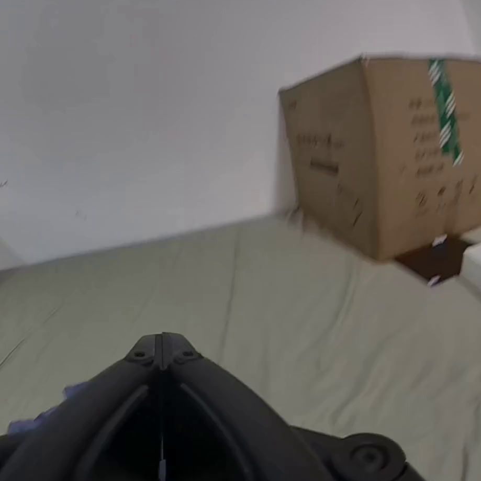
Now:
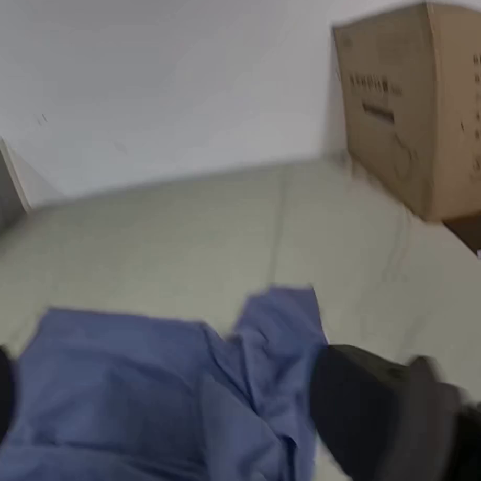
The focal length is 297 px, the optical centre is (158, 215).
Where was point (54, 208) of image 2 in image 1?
[14, 272]
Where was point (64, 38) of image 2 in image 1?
[28, 106]
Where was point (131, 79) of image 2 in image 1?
[90, 148]
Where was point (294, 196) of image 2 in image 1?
[247, 253]
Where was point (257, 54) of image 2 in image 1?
[208, 121]
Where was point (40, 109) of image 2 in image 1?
[2, 174]
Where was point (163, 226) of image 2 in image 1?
[121, 290]
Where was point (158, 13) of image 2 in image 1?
[116, 84]
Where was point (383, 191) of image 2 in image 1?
[333, 241]
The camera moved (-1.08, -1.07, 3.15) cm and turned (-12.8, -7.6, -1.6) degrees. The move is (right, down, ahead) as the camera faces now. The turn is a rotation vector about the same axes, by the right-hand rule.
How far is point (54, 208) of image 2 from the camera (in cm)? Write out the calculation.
Same point in image 1: (14, 272)
Lens distortion: too large to triangulate
Depth ≈ 132.5 cm
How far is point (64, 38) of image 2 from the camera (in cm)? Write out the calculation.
Same point in image 1: (28, 106)
Lens distortion: too large to triangulate
Depth ≈ 104.7 cm
